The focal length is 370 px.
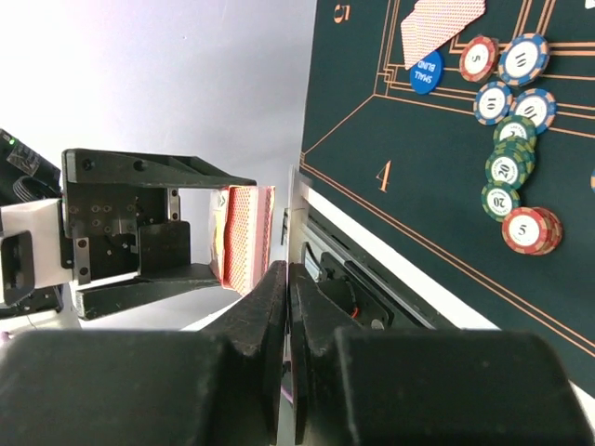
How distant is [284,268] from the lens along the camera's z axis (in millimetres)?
139

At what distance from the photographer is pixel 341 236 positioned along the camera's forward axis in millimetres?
624

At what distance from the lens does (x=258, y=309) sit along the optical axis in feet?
0.302

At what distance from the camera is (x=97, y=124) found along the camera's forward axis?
61.5 cm

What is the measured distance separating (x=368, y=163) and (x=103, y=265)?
386 mm

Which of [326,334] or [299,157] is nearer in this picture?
[326,334]

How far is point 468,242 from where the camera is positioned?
38.5 cm

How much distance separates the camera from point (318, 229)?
2.290 feet

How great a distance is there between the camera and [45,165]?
298 millimetres

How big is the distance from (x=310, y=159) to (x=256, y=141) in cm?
11.8

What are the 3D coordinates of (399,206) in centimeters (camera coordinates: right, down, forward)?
(13.6, -2.0, 48.1)

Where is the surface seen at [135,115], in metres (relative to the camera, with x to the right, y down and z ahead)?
(-0.279, -0.185, 0.634)

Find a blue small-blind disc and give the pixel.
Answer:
(427, 71)

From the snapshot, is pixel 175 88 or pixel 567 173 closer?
pixel 567 173

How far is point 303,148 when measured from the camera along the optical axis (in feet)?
2.398

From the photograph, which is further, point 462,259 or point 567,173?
point 462,259

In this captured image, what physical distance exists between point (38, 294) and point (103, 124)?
377 mm

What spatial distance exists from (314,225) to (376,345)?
2.238 ft
